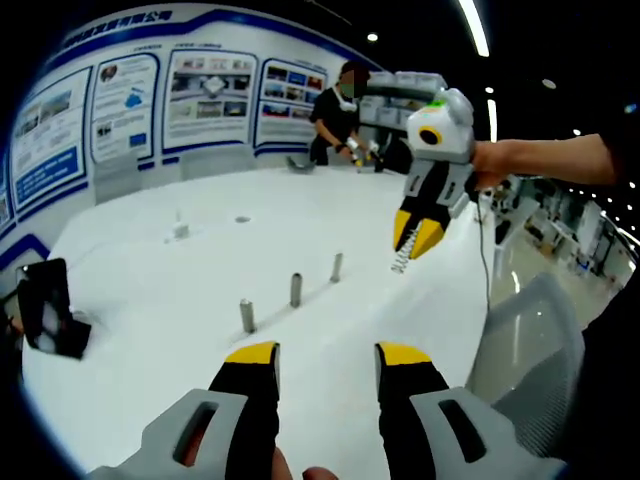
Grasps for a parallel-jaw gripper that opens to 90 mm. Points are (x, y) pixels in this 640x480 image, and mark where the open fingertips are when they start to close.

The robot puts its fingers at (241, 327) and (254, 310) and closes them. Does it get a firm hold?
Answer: Yes

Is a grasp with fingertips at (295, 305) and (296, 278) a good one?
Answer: Yes

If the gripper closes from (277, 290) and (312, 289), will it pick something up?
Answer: Yes

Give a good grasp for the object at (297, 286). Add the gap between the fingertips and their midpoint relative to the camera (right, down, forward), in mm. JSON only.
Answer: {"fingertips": [[285, 290], [306, 291]], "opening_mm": 31, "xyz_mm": [-40, 66, 300]}

